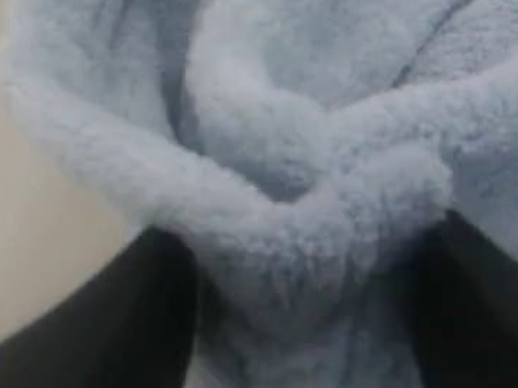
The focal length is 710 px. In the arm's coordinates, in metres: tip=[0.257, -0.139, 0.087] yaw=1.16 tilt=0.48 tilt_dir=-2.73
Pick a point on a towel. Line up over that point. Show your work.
Towel: at (295, 38)
Going straight down, the gripper lands at: (310, 288)
Offset right in the picture ≈ -0.010 m
Offset up in the picture ≈ 0.044 m
Picture right, in the arm's axes = (cos(yaw), sin(yaw)) = (cos(1.16), sin(1.16)) = (0.399, 0.917)
Picture up, in the arm's axes = (-sin(yaw), cos(yaw)) = (-0.917, 0.399)
Move = offset right × picture right + offset up × picture up = -0.010 × (0.399, 0.917) + 0.044 × (-0.917, 0.399) = (-0.044, 0.008) m
Target = tip + move = (0.257, -0.139) + (-0.044, 0.008) = (0.213, -0.131) m
Distance to move = √((-0.044)² + 0.008²) = 0.045 m
Lined up already (within 0.02 m)? 0.045 ≥ 0.02, so no
